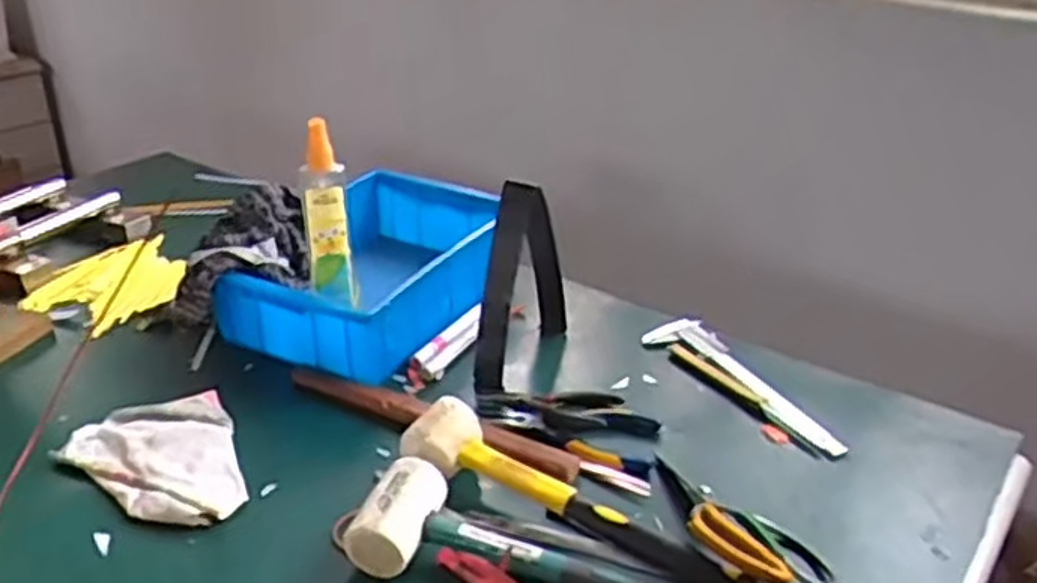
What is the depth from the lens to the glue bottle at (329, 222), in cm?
84.9
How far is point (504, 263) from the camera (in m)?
0.85
